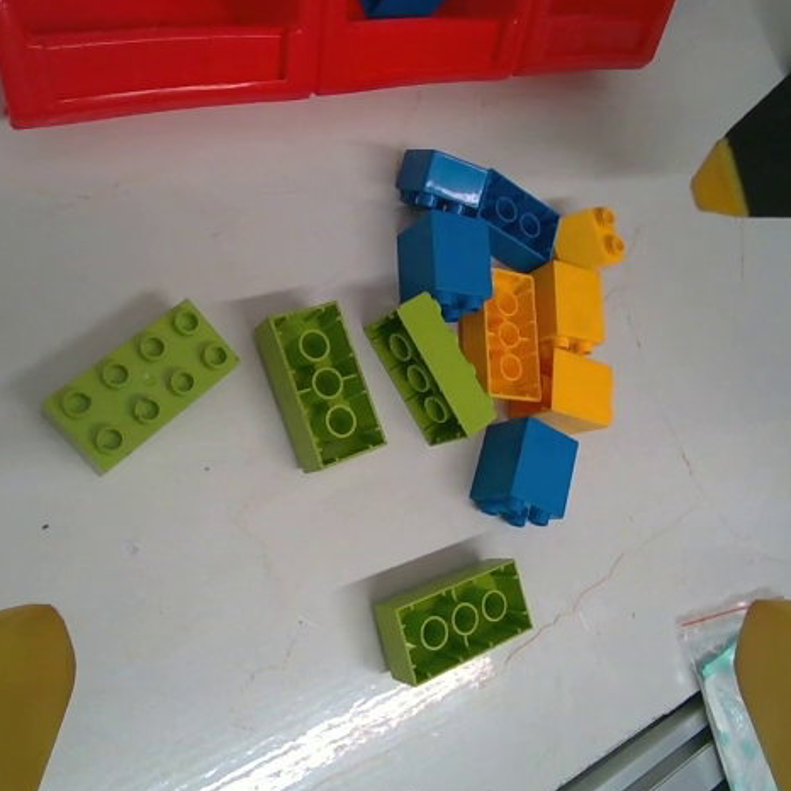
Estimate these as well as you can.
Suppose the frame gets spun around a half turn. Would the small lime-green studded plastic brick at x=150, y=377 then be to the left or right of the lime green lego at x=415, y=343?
right

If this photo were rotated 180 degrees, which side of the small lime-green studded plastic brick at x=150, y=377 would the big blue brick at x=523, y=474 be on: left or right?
left

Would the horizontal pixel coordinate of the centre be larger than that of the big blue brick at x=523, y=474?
no

